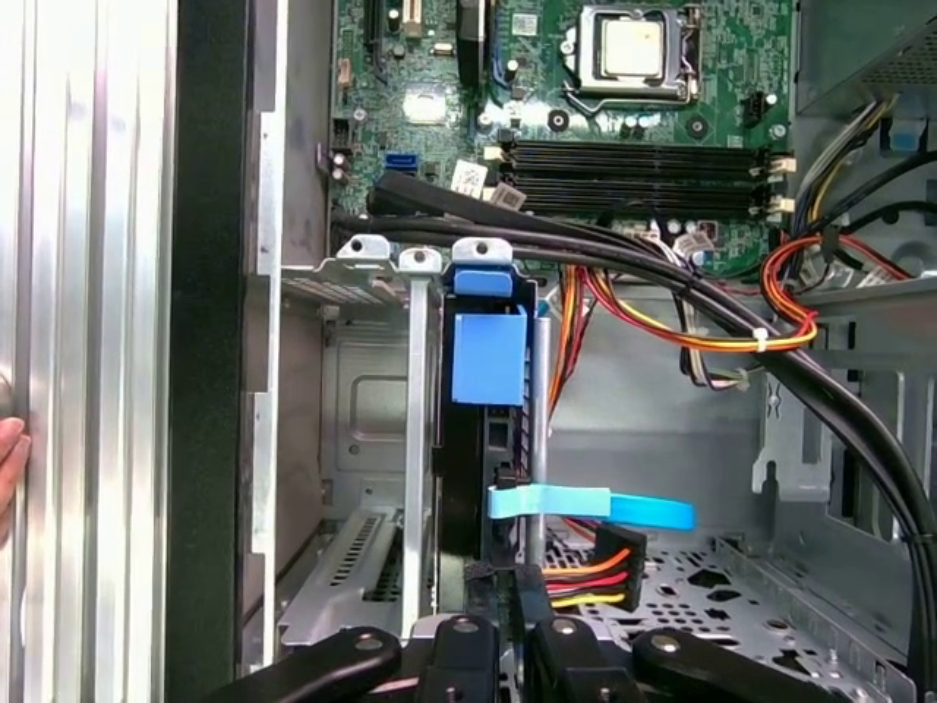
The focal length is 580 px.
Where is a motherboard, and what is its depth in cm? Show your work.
Pixel: (558, 109)
Edge pixels: (332, 118), (786, 139)
Span in the image = √((786 - 332)² + (139 - 118)²) = 454 px
Physical span ≈ 24.3 cm
Depth = focal length × physical span / span in the image = 580 × 24.3 / 454 = 31.0 cm
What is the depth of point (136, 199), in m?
0.322
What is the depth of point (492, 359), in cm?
16.7
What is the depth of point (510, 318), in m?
0.168
